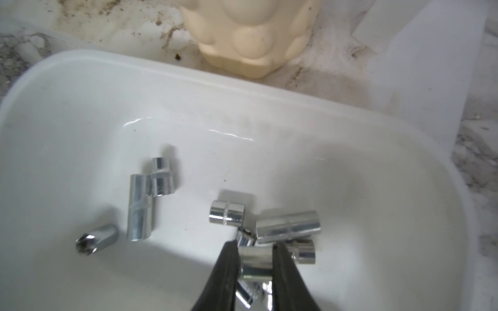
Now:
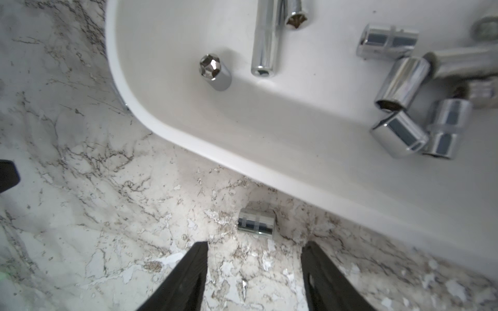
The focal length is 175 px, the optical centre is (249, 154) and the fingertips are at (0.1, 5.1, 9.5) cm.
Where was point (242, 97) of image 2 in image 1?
[126, 252]
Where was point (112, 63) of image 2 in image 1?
out of view
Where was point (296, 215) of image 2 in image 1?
out of view
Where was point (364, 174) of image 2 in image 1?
out of view
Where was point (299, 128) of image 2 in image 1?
[175, 277]
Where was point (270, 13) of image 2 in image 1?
[138, 194]
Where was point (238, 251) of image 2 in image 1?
out of view
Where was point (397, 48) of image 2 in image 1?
[232, 220]
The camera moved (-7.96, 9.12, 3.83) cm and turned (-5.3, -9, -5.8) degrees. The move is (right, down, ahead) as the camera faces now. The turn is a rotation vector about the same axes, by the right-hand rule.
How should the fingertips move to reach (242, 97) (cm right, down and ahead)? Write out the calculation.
In image 1: (126, 252)
Lens distortion: small, but non-square pixels can throw off triangulation
Depth ≈ 13.0 cm
Right of the camera ≈ -0.5 cm
Down from the camera ≈ -3.9 cm
Offset = (right, down, depth) - fingertips = (-0.5, -3.9, 13.0) - (0.1, 5.1, 9.5) = (-0.6, -9.0, 3.5) cm
Between the fingers? no
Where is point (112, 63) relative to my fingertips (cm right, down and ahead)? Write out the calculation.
In image 1: out of view, so can't triangulate
Depth ≈ 7.6 cm
Right of the camera ≈ -6.0 cm
Down from the camera ≈ -3.7 cm
Offset = (right, down, depth) - fingertips = (-6.0, -3.7, 7.6) - (0.1, 5.1, 9.5) = (-6.1, -8.8, -1.9) cm
Between the fingers? no
